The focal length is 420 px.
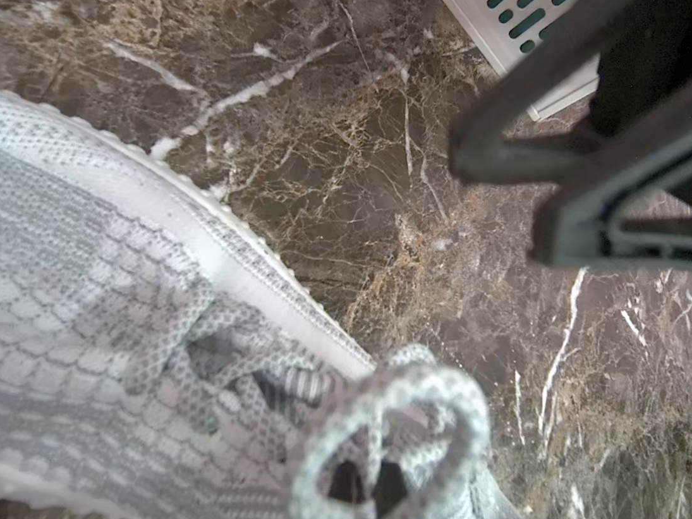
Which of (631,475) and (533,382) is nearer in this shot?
(533,382)

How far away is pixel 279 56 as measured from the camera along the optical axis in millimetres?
203

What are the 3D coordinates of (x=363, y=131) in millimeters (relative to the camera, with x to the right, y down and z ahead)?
(9, -63, 222)

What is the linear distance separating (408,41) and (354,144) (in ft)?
0.283

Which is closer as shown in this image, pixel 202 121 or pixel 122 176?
pixel 122 176

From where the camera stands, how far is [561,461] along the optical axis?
25.2 cm

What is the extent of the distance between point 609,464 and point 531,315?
4.32 inches

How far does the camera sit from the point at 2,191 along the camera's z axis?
113 mm

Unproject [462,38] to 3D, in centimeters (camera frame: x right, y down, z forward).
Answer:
(8.1, -14.3, 28.4)

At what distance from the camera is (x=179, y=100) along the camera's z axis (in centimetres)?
17.4

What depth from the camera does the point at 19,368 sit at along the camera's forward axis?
105 millimetres

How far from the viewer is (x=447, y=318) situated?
0.742 ft

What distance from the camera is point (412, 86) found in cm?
24.8

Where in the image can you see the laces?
[390, 423]

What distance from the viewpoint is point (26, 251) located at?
0.369ft

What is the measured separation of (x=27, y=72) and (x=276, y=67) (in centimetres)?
9.6

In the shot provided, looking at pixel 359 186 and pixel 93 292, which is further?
pixel 359 186

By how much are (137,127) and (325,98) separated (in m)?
0.089
